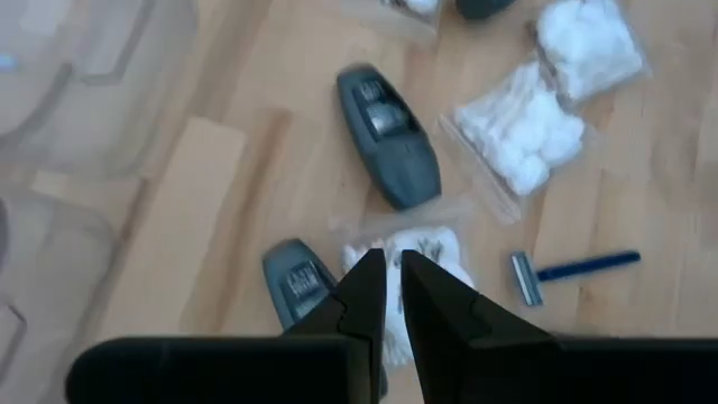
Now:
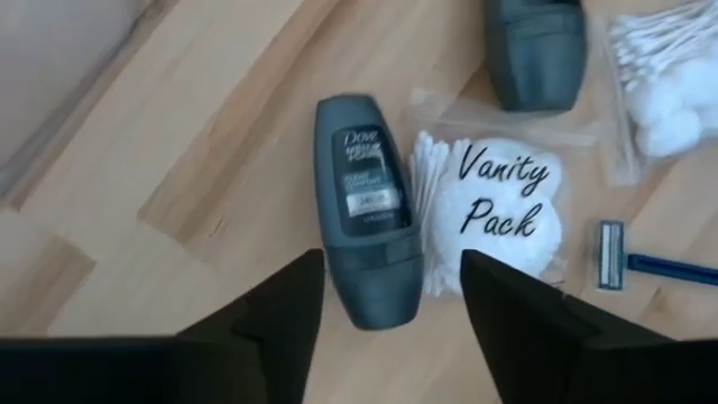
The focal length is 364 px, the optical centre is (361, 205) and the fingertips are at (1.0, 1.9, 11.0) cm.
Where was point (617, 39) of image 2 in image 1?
[461, 125]
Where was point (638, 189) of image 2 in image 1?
[526, 220]
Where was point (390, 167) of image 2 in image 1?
[326, 286]
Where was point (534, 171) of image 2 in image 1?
[432, 247]
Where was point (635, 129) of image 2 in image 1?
[503, 180]
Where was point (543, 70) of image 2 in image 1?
[410, 181]
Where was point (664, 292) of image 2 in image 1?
[586, 288]
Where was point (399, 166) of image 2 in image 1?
[333, 282]
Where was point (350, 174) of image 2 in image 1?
[299, 305]
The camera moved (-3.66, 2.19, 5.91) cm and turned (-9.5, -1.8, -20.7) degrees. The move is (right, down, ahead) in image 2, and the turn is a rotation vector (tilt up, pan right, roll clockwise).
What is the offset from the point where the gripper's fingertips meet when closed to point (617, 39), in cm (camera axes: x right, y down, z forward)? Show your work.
Same point in image 1: (461, 125)
Lens distortion: small
With the camera's turn undone = (461, 125) rotated by (9.5, 1.8, 20.7) degrees = (512, 105)
Parallax in x = 512 - 617 = -105 px
Pixels from centre = 512 - 361 = 151 px
Depth = (focal length · move right - pixels from centre · move ahead) / parallax = (364 · (-3.66) - 151 · 5.91) / (-105) = (-1332.24 - 892.41) / (-105) = -2224.65 / (-105) = 21.2 cm
Right of the camera ≈ 15.1 cm
Down from the camera ≈ -9.7 cm
Offset = (right, down, depth) - fingertips = (15.1, -9.7, 21.2) - (1.0, 1.9, 11.0) = (14.1, -11.6, 10.2) cm
Between the fingers? no
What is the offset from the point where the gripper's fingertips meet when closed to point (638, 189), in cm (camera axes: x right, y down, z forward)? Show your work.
Same point in image 1: (526, 220)
Lens distortion: small
With the camera's turn undone = (526, 220) rotated by (9.5, 1.8, 20.7) degrees = (533, 221)
Parallax in x = 533 - 638 = -105 px
Pixels from centre = 533 - 361 = 172 px
Depth = (focal length · move right - pixels from centre · move ahead) / parallax = (364 · (-3.66) - 172 · 5.91) / (-105) = (-1332.24 - 1016.52) / (-105) = -2348.76 / (-105) = 22.4 cm
Right of the camera ≈ 17.3 cm
Down from the camera ≈ -1.0 cm
Offset = (right, down, depth) - fingertips = (17.3, -1.0, 22.4) - (1.0, 1.9, 11.0) = (16.3, -2.9, 11.4) cm
Between the fingers? no
